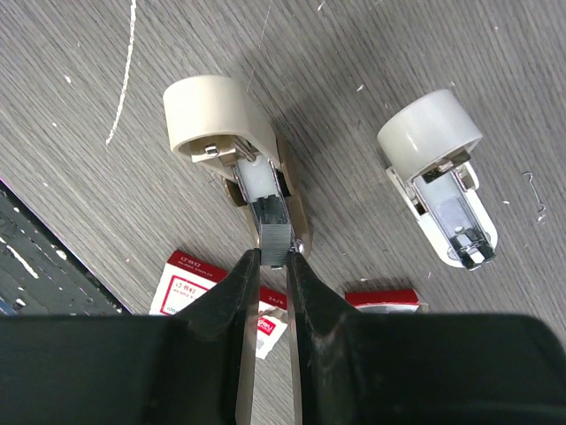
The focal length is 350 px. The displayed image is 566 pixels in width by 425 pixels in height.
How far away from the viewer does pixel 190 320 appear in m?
0.075

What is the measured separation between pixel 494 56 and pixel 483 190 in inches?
2.23

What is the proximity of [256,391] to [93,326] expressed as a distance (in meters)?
0.217

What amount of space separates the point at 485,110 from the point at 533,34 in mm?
30

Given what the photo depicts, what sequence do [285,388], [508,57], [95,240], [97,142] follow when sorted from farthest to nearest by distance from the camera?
[285,388], [95,240], [97,142], [508,57]

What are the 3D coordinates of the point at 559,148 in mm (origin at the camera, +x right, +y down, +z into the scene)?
(121, -29, 147)

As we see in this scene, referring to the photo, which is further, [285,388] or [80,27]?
[285,388]

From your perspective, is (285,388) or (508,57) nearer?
(508,57)

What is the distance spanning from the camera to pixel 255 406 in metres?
0.231

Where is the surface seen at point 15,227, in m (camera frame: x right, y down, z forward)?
(-0.143, 0.006, 0.188)

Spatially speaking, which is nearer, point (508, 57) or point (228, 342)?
point (228, 342)

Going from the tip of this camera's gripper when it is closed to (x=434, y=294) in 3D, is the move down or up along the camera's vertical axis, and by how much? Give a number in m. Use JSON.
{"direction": "down", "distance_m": 0.023}

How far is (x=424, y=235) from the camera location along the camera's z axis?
6.66 inches

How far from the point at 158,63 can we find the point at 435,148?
12.0cm

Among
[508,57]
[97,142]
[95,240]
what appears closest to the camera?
[508,57]

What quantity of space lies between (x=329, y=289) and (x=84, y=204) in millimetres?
142

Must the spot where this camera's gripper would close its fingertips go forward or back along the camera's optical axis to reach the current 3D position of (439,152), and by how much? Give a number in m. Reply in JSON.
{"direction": "back", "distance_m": 0.066}

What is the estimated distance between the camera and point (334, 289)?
0.187 meters

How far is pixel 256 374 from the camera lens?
0.715 feet

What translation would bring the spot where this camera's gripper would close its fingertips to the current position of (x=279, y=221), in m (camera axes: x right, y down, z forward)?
(0.002, -0.016, -0.007)

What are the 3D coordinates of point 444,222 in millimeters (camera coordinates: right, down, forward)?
(73, 3, 152)

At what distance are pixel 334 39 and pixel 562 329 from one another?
0.627 feet

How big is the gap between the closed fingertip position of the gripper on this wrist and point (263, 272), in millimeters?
39

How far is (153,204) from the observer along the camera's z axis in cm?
17.5

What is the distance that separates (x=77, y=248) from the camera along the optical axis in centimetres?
19.0

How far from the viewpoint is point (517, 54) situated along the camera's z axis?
135 millimetres

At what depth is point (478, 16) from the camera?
0.428 ft
